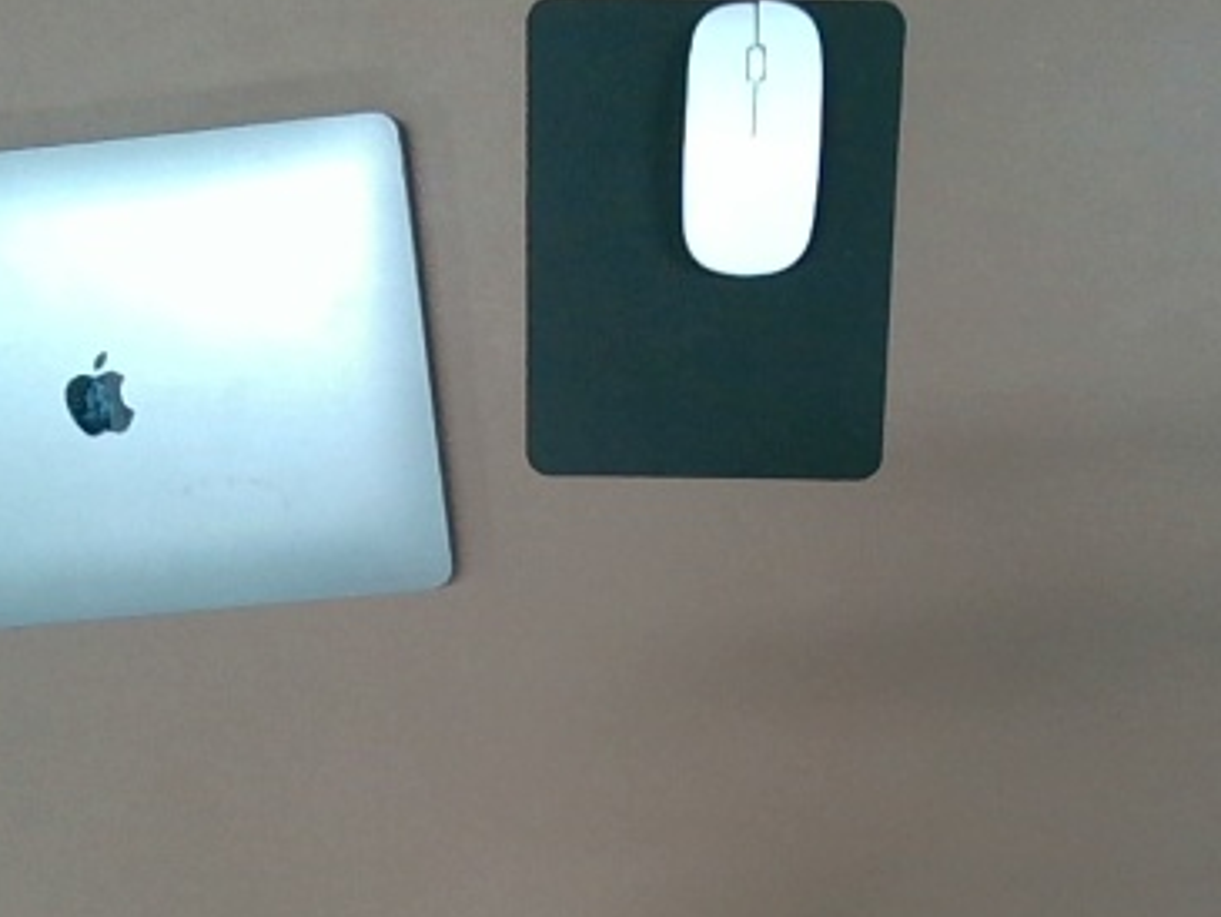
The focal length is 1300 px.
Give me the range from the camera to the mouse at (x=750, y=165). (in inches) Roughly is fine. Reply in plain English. Looking through the camera, the mouse at (x=750, y=165) is about 22 inches away.
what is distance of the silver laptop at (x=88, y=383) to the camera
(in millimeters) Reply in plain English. Seen from the camera, the silver laptop at (x=88, y=383) lies at a depth of 589 millimeters.
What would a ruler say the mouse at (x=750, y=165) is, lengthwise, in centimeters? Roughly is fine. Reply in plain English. In real life, the mouse at (x=750, y=165) is about 11 centimeters long.
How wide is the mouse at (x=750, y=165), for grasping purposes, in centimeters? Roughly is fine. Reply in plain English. The estimated width of the mouse at (x=750, y=165) is 6 centimeters.
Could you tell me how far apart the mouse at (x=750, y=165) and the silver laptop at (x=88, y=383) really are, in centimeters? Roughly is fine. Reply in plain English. The silver laptop at (x=88, y=383) lies at a distance from the mouse at (x=750, y=165) of about 31 centimeters.
